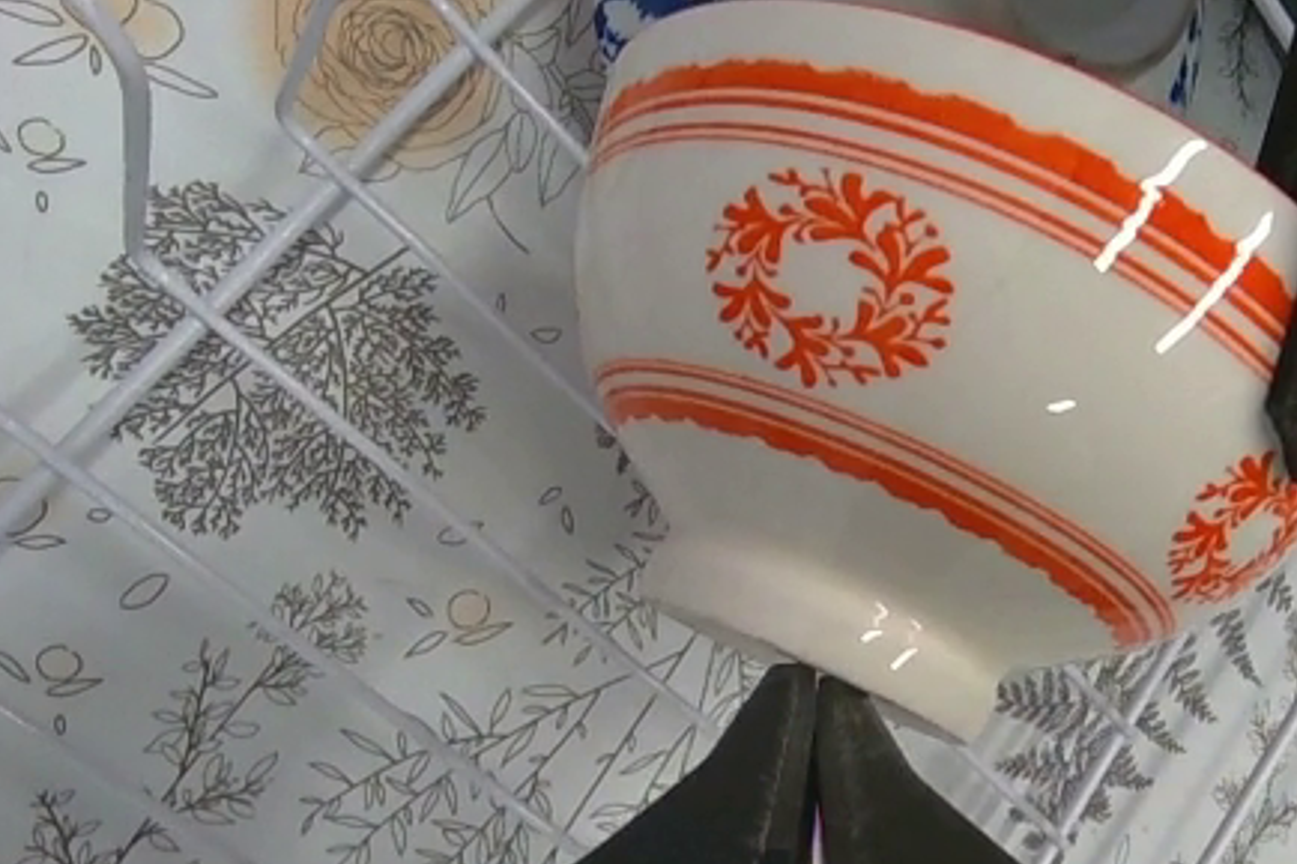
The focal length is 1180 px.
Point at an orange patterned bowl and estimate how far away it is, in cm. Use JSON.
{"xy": [930, 303], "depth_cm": 11.3}
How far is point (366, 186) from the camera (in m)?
0.20
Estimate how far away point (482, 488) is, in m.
0.21
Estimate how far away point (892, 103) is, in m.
0.11
